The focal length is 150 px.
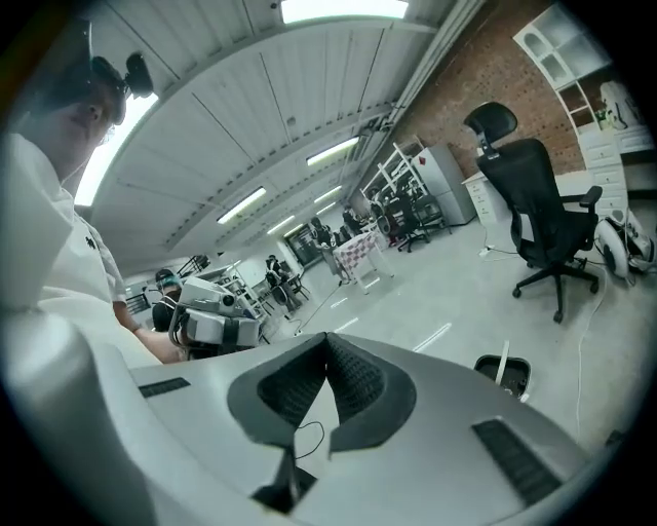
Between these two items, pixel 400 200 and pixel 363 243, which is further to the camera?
pixel 400 200

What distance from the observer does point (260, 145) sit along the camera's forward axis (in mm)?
1852

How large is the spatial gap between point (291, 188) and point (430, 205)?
3.31m

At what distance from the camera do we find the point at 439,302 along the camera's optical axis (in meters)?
1.20

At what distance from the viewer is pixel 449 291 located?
1232mm

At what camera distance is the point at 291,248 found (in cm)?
429.2

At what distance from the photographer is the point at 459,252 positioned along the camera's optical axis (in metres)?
1.61

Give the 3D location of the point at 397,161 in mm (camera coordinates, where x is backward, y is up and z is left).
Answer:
(-2743, 2063, -1412)

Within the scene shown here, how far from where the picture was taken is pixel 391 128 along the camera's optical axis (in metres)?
2.57

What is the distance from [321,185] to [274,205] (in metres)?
1.47

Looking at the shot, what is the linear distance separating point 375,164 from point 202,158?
408.4 centimetres

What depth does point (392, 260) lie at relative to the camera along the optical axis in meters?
2.77

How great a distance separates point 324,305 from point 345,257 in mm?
1066

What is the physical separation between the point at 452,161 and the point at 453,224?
1.07 m

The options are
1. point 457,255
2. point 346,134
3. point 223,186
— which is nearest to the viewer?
point 457,255

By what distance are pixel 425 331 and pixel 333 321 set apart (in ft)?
4.12

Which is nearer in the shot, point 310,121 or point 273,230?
point 310,121

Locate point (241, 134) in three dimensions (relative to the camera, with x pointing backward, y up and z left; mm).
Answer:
(-1462, 1595, 1103)

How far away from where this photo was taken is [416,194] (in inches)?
103.97

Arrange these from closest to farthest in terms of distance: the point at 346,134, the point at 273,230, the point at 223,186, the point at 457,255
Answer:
1. the point at 457,255
2. the point at 223,186
3. the point at 346,134
4. the point at 273,230

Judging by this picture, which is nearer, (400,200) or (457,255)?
(457,255)

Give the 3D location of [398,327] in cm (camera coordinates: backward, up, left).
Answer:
(-127.3, -59.8, -62.5)

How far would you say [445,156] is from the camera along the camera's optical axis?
6.121ft
